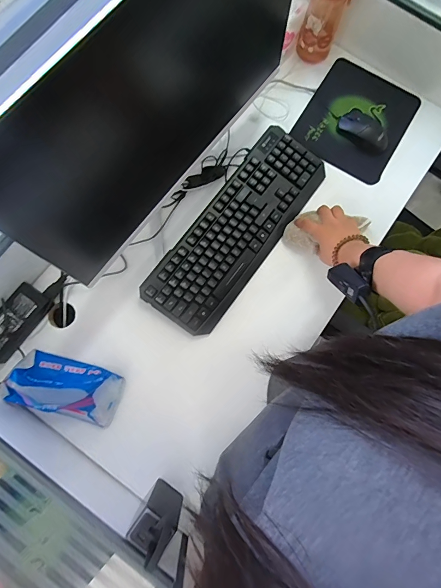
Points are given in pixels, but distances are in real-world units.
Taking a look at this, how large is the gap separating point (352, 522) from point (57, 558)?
0.597m

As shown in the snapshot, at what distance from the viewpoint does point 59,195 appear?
0.792 metres

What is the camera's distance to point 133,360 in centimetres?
65.9

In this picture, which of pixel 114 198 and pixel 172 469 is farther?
pixel 114 198

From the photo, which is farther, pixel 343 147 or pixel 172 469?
pixel 343 147

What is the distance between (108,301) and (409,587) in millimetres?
595

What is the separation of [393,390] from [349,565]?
0.325ft

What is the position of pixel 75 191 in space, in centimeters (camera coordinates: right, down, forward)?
(-34.1, -24.1, 81.2)

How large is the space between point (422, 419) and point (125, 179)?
0.839m

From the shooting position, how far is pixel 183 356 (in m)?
0.674

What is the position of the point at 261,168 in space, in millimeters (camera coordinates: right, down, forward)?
(80, -248, 682)

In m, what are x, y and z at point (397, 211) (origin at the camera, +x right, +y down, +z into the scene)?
(0.387, -0.179, 0.754)

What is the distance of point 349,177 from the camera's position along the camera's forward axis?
2.411 ft

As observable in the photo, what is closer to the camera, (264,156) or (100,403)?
(100,403)

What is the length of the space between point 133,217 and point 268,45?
49.6 cm

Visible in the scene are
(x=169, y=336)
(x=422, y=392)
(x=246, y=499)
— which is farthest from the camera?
(x=169, y=336)

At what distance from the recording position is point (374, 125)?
2.344 ft

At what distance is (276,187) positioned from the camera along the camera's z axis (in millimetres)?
686

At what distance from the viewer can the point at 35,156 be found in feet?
2.463

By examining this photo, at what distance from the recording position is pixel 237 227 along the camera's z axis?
2.163 feet

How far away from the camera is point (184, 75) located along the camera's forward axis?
77.3 cm

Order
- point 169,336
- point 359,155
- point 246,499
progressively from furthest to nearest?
1. point 359,155
2. point 169,336
3. point 246,499

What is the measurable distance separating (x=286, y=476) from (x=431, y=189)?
5.926ft
